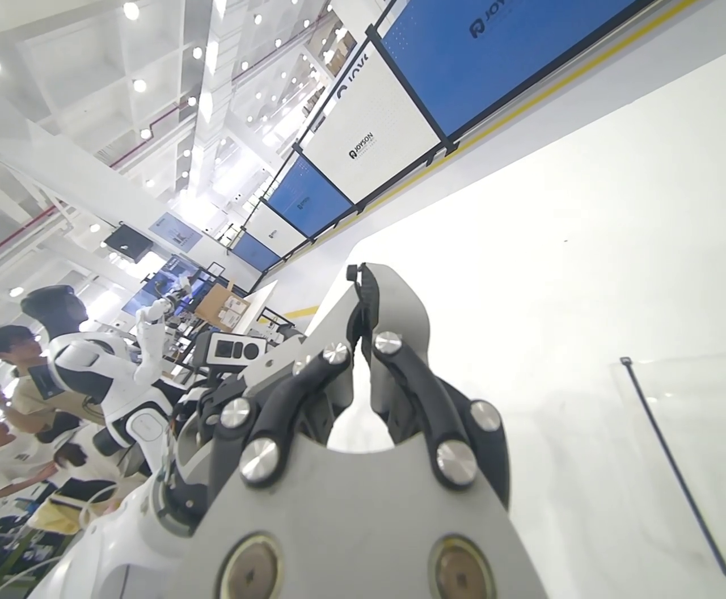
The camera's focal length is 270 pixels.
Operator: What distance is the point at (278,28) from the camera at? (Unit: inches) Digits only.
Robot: 226.0
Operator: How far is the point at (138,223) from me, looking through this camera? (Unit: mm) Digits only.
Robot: 4161
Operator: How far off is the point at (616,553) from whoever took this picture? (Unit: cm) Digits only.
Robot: 14.1
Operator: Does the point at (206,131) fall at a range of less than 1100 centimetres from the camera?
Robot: yep
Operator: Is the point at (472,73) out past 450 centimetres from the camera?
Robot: nope
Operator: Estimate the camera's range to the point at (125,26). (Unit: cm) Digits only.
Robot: 428.5
